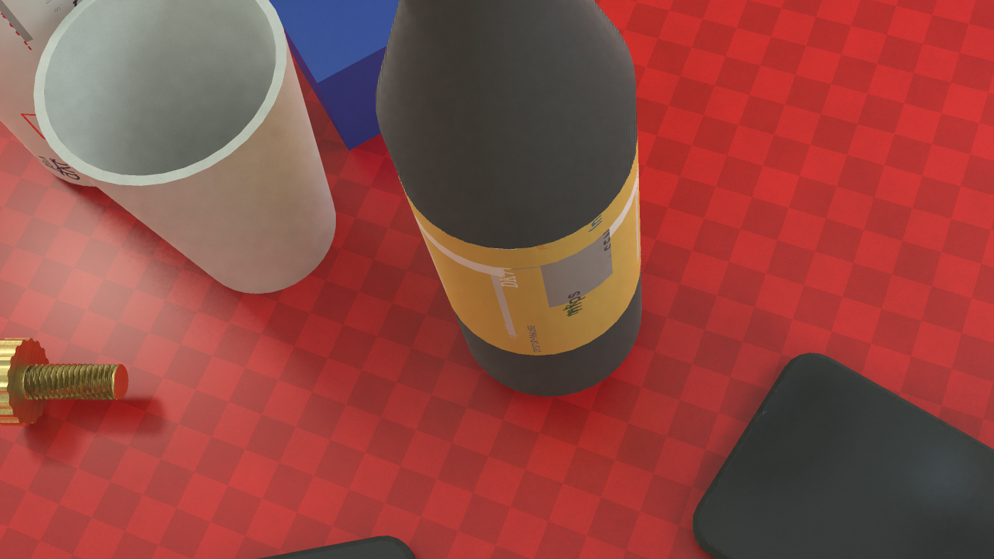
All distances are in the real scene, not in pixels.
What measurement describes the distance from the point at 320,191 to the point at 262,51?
0.05m

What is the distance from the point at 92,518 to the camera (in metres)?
0.40

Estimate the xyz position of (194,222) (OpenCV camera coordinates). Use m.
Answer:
(-0.087, -0.016, 0.353)

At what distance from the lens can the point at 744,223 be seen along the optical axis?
41.1 cm

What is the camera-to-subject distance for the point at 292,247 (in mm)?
397

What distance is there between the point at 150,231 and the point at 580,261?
195 millimetres

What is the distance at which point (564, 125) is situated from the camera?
0.845 ft

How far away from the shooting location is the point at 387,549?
37.4 centimetres

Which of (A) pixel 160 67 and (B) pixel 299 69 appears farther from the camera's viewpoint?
(B) pixel 299 69

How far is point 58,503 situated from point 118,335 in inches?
2.33

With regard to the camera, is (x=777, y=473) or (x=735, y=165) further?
(x=735, y=165)

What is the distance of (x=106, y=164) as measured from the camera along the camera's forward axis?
368 millimetres

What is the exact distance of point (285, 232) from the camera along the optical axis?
385 mm

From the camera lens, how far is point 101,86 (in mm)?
368

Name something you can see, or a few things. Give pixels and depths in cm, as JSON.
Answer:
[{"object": "bolt", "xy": [49, 382], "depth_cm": 39.7}]

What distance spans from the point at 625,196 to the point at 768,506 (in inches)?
4.72

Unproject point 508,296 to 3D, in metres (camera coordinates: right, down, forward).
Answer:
(0.003, 0.005, 0.319)

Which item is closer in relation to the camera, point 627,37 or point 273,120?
point 273,120
